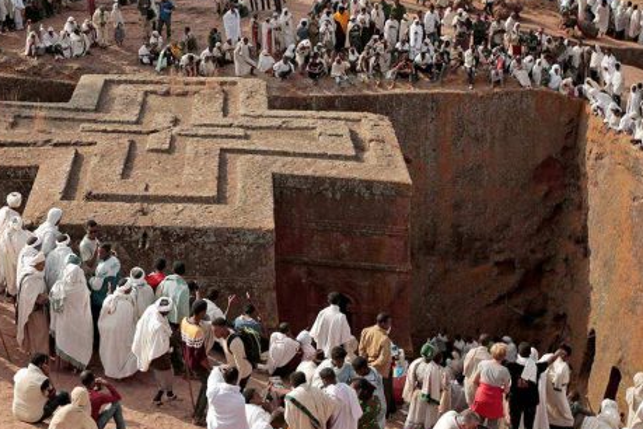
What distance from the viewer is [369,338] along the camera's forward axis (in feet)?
36.7

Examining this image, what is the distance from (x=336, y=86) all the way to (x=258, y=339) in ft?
31.5

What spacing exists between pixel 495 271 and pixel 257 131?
6.40 m

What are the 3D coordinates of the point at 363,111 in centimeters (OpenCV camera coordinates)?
(71, -179, 1898)

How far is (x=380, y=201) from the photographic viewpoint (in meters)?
15.3

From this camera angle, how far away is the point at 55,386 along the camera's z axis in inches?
410

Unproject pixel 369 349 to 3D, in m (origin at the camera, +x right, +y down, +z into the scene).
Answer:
(0.46, 1.35, 11.16)

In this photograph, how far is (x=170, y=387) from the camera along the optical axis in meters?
10.7

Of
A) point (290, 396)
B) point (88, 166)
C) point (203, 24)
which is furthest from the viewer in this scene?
point (203, 24)

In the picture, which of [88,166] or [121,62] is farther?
[121,62]

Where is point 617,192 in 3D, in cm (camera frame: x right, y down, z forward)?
(482, -38, 1868)

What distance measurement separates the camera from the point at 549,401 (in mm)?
10790

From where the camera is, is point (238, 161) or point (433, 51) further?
point (433, 51)

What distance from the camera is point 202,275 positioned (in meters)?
13.9

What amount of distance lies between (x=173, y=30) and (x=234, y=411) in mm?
13891

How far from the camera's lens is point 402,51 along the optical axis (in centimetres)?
1991

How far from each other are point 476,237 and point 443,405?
33.6ft

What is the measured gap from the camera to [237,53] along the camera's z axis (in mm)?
19335

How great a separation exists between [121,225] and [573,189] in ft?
32.0

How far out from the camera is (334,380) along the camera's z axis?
887 centimetres

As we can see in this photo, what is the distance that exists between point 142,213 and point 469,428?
20.4 ft

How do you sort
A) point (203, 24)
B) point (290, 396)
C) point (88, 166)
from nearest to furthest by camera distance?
point (290, 396)
point (88, 166)
point (203, 24)

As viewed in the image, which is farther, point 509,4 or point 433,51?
point 509,4
